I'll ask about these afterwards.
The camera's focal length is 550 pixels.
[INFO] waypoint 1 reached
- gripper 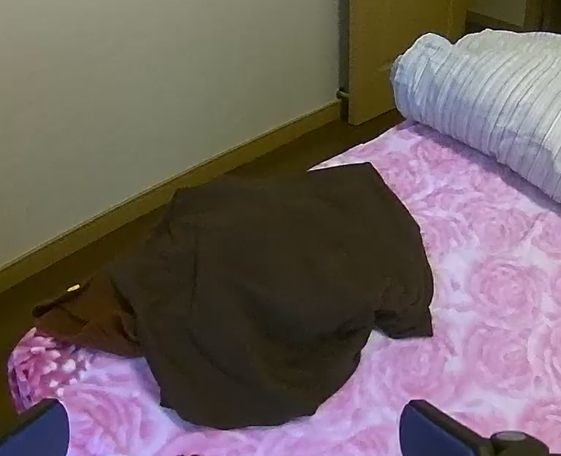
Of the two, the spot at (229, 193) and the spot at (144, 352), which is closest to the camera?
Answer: The spot at (144, 352) sits closer.
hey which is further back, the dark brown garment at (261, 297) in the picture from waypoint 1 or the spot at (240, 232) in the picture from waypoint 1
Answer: Farther: the spot at (240, 232) in the picture from waypoint 1
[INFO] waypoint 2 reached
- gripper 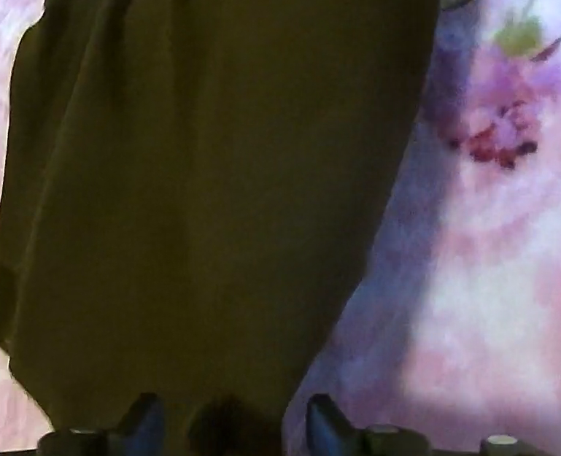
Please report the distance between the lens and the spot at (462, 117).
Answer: About 0.222 m from the camera.
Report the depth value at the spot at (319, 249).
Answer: It's roughly 0.189 m from the lens.
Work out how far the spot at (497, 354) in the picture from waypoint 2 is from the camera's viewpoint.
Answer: I'd estimate 0.188 m.
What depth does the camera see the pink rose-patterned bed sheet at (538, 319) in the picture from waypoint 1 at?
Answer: Estimated at 0.603 m.
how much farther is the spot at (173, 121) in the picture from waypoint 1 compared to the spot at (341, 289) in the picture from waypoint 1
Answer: It's 0.939 m deeper.
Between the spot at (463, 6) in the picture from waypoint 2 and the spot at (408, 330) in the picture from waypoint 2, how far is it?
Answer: My estimate is 0.153 m.
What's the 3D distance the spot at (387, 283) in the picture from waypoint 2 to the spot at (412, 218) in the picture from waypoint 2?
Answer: roughly 0.029 m
